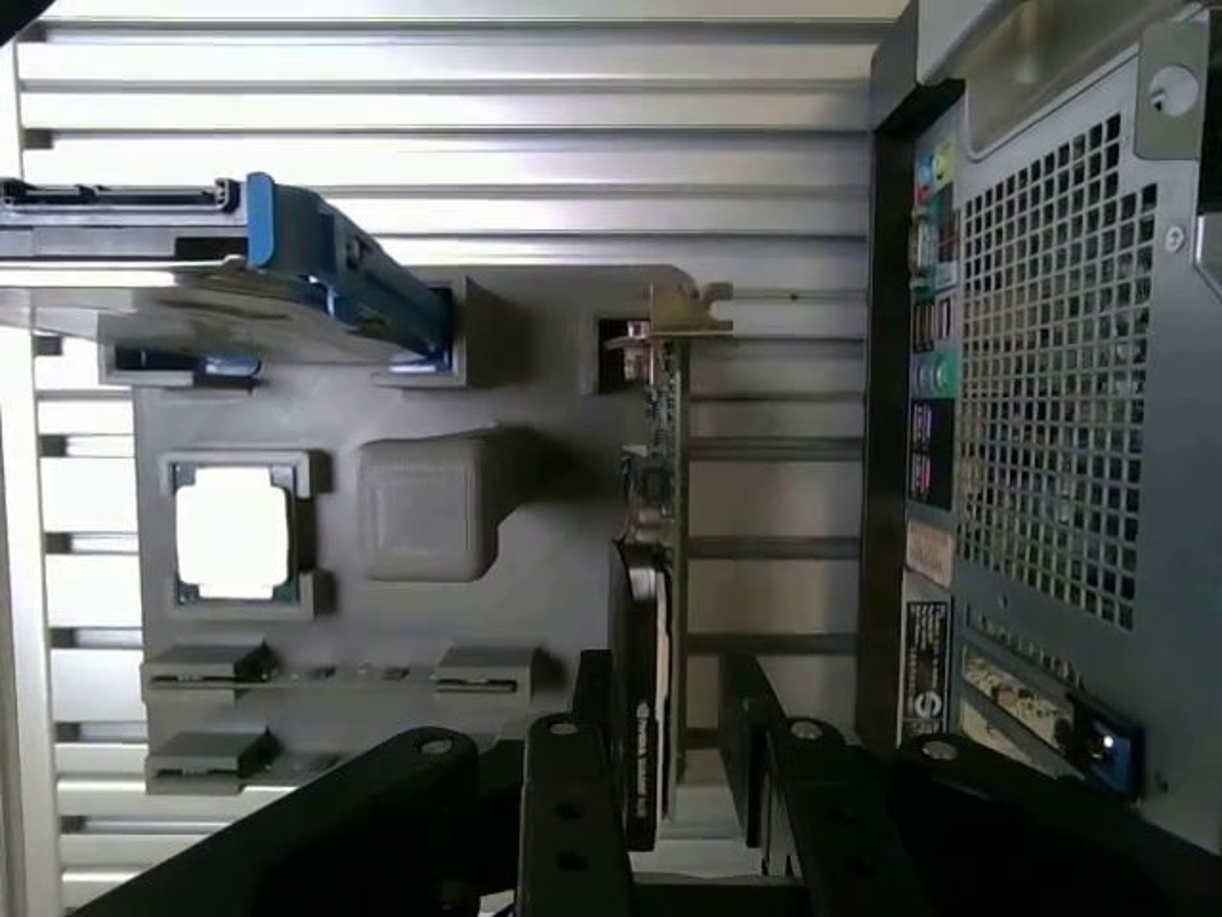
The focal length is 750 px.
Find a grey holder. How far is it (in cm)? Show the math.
Pixel: (430, 505)
Edges: (435, 439), (442, 582)
Apparent size = √((442 − 435)² + (582 − 439)²) = 143 px
Real size ≈ 3.0 cm
Depth = focal length × real size ÷ apparent size = 750 × 3.0 ÷ 143 = 15.7 cm
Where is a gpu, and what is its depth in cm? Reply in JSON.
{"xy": [653, 501], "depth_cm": 22.4}
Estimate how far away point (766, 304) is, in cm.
29.4
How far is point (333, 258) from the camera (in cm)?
14.8
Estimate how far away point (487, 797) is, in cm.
9.9
